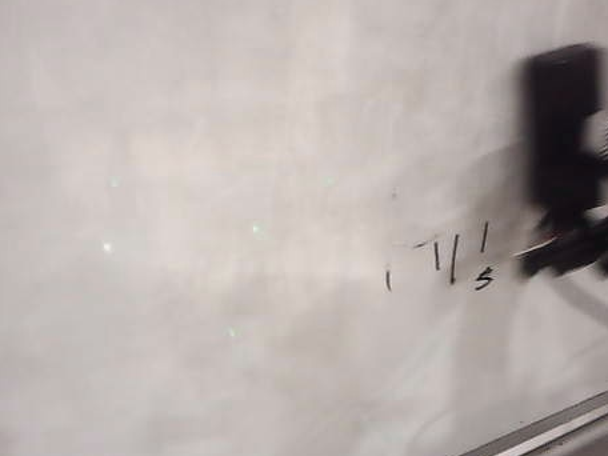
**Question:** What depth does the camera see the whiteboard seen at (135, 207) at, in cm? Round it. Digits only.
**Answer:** 32

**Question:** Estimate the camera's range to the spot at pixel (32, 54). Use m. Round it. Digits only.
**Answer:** 0.27

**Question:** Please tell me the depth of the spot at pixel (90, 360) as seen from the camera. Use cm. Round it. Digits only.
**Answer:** 33

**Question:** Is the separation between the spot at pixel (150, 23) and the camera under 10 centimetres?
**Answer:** no

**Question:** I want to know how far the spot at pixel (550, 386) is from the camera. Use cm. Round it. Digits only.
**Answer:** 61

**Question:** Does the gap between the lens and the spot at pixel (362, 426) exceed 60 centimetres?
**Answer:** no

